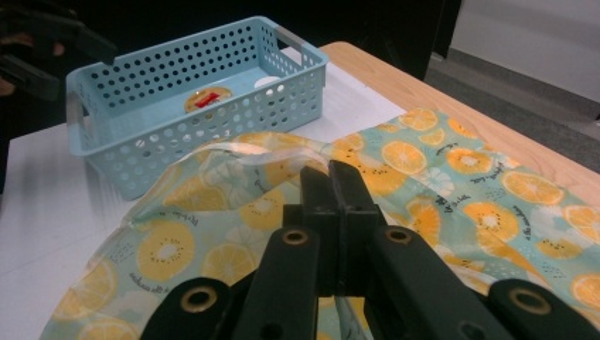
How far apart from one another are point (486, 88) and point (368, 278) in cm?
177.1

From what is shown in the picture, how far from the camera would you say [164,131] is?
1.038ft

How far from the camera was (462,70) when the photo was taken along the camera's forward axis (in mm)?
1665

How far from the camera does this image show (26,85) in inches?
10.03

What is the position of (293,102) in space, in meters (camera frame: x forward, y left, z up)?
(0.385, 0.007, 0.083)

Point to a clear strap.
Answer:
(270, 149)

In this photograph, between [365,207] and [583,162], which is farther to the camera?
[583,162]

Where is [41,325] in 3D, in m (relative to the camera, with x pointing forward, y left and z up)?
(0.260, 0.219, -0.132)

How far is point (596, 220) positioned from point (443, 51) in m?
1.763

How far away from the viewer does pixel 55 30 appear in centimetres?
31.7

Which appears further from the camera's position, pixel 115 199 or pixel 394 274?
pixel 115 199

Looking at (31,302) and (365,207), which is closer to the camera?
(365,207)

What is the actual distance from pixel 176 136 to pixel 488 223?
32.2cm

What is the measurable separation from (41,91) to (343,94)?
35.2 cm

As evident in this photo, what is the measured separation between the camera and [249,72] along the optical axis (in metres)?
0.531

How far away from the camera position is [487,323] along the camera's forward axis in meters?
0.048

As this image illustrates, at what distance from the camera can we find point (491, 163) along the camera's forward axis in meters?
0.326

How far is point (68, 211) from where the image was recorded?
0.348 metres
